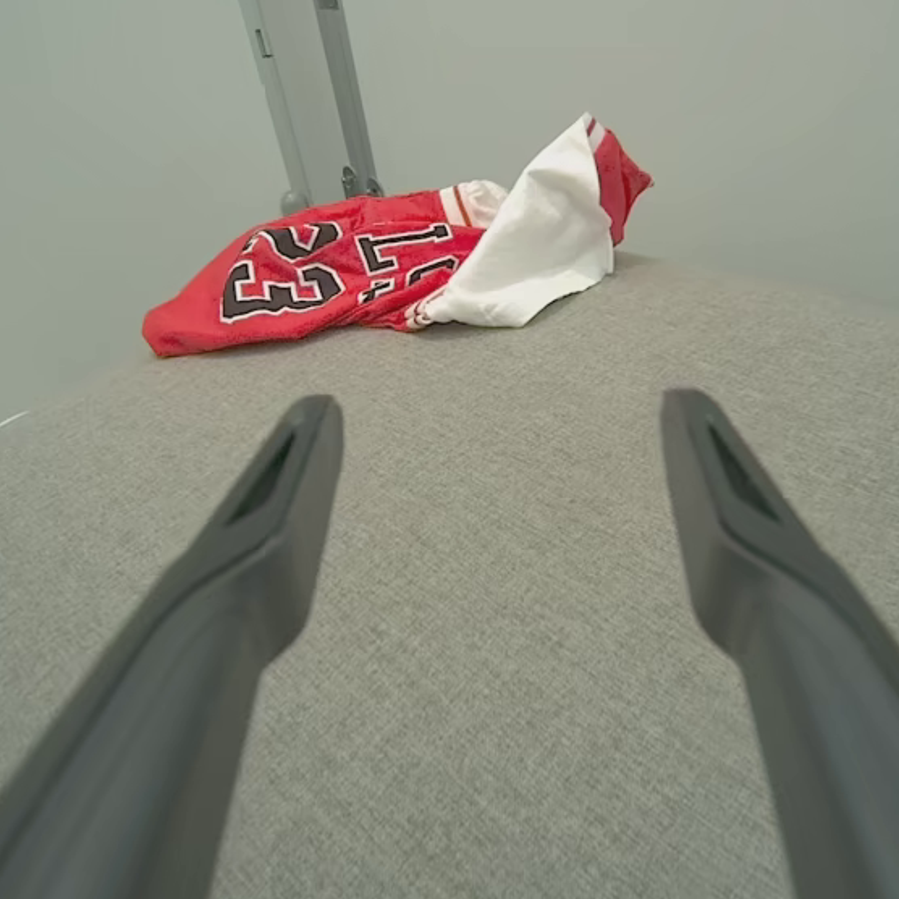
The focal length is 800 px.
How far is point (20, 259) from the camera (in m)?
0.92
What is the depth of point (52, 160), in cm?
91.8
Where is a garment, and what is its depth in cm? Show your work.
Pixel: (361, 261)
Edge pixels: (158, 353), (642, 189)
Apparent size = √((642 − 158)² + (353 − 189)²) = 511 px
Real size ≈ 31.4 cm
Distance = focal length × real size / apparent size = 800 × 31.4 / 511 = 49.2 cm
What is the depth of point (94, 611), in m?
0.30
